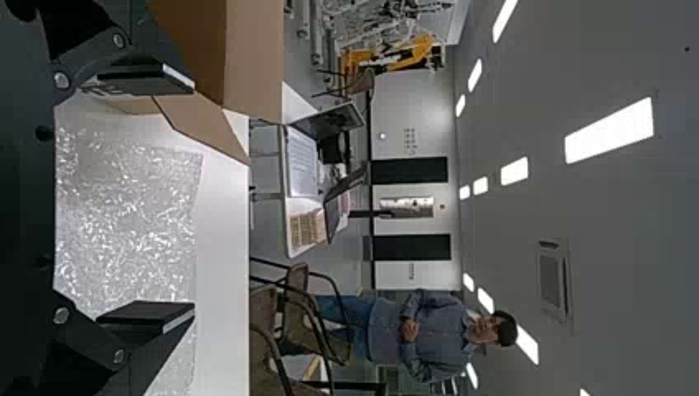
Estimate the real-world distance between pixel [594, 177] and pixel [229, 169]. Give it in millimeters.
They're about 3382 mm apart.
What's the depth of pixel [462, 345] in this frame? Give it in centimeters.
That's 229.0 cm.
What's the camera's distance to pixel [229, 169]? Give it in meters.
It's roughly 0.586 m from the lens.
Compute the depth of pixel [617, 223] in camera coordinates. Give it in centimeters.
277.0 cm or so.
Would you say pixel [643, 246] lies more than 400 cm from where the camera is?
No
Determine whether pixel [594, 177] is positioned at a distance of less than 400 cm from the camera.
Yes
